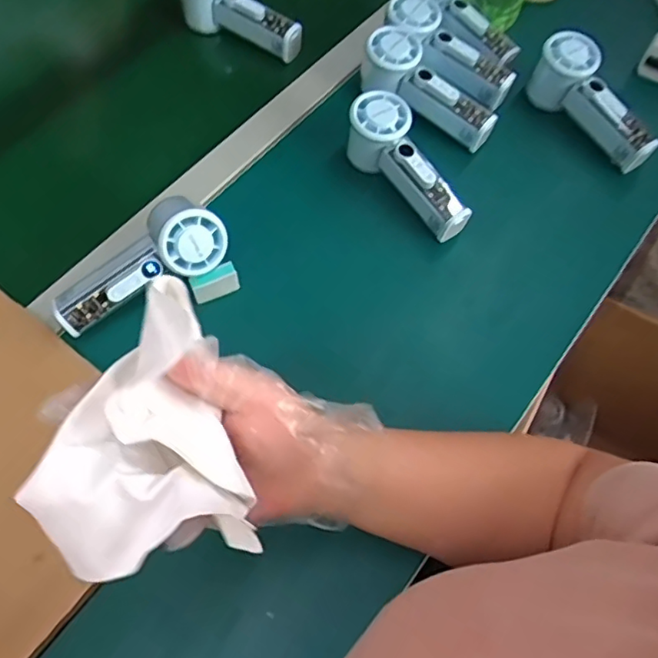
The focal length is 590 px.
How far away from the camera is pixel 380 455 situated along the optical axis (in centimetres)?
34.6

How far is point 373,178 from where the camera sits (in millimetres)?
600

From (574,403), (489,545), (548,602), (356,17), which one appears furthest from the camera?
(574,403)

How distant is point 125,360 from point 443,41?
1.647 feet

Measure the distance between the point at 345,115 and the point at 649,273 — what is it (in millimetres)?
588

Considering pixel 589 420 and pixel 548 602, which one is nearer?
pixel 548 602

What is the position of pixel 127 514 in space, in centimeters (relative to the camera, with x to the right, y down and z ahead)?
(-8.9, 8.2, 25.9)

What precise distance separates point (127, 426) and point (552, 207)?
0.555 m

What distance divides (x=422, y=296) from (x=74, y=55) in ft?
3.423

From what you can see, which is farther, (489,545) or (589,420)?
(589,420)

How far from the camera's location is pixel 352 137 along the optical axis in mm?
563

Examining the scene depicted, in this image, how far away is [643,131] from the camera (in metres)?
0.575

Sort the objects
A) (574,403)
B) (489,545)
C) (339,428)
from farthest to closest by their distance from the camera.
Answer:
(574,403), (489,545), (339,428)

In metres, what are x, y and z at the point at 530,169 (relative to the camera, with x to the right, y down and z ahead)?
(0.223, -0.177, 0.655)

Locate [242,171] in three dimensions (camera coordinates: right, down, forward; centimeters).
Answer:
(-9.5, -17.3, 64.4)

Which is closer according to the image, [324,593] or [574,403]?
[324,593]

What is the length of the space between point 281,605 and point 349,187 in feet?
1.443

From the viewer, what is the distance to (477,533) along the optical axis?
37.8 centimetres

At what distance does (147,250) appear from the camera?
48.5 centimetres

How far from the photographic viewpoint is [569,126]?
62.6 cm

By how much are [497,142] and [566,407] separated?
662mm

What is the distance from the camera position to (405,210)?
2.031ft

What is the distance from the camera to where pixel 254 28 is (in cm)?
64.4
